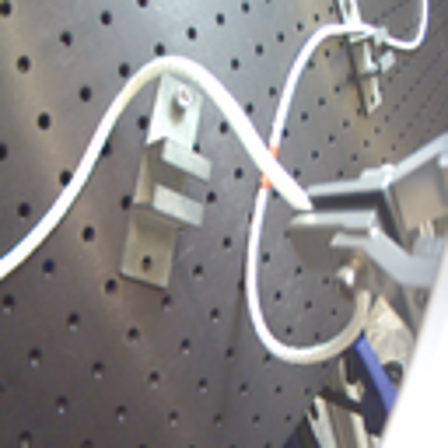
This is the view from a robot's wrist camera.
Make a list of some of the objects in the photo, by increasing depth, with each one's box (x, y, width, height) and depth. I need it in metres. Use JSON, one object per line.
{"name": "metal clip bracket", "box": [122, 77, 88, 210], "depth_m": 0.174}
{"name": "metal clip bracket", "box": [340, 0, 56, 116], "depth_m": 0.311}

